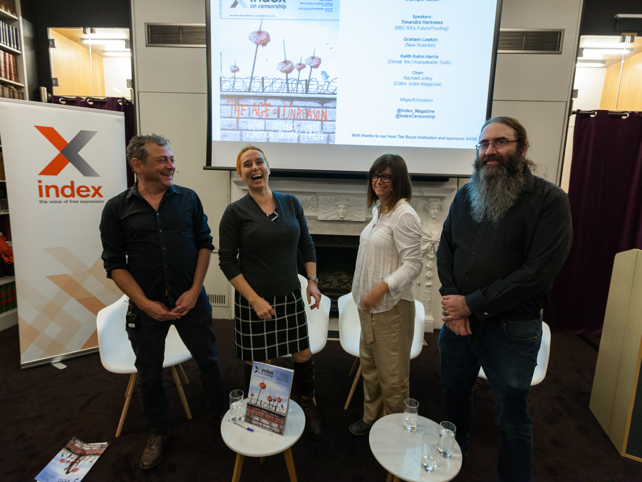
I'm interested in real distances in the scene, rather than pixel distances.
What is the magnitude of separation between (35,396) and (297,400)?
1.70m

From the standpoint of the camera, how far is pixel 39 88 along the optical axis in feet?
10.5

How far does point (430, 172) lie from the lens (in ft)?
9.09

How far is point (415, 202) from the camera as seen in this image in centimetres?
294

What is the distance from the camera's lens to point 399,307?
1456 mm

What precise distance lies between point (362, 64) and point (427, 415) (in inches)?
103

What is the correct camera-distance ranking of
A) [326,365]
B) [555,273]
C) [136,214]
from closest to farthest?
1. [555,273]
2. [136,214]
3. [326,365]

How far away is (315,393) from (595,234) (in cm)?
291

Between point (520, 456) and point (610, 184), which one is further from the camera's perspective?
point (610, 184)

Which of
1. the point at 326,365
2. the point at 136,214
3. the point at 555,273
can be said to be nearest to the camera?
the point at 555,273

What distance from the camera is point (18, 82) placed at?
3080 mm

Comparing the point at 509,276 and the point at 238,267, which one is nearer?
the point at 509,276

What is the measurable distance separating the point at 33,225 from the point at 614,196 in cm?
475

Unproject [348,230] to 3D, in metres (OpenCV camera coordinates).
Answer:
(0.26, -0.10, 3.05)

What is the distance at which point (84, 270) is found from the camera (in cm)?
245

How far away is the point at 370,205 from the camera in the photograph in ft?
5.22

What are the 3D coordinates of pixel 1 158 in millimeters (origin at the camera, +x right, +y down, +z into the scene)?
(-2914, -751, 2944)

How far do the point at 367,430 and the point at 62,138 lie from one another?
278 cm

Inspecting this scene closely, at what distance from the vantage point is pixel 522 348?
1.19 metres

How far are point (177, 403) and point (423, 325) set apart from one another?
164 cm

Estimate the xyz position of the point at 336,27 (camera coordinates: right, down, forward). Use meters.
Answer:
(0.12, -1.71, 2.55)

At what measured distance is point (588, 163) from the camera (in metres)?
2.84
